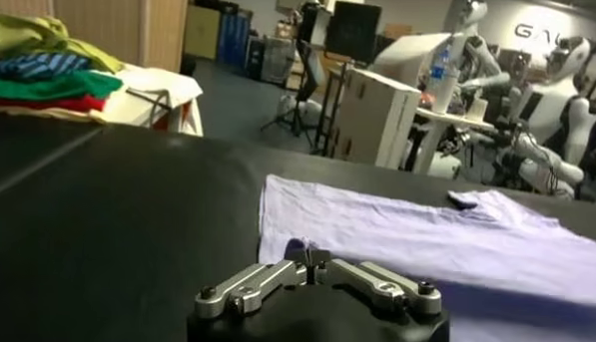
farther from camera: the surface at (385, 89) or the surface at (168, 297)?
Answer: The surface at (385, 89).
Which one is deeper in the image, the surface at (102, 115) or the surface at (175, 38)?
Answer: The surface at (175, 38).
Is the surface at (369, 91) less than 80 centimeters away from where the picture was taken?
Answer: No.
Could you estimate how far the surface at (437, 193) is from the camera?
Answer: 57.3 centimeters.
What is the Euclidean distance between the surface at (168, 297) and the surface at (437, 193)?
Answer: 47.3 centimeters.
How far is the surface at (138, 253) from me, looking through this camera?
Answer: 29.4 centimeters.
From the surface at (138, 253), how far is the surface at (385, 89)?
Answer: 127.4 centimeters.
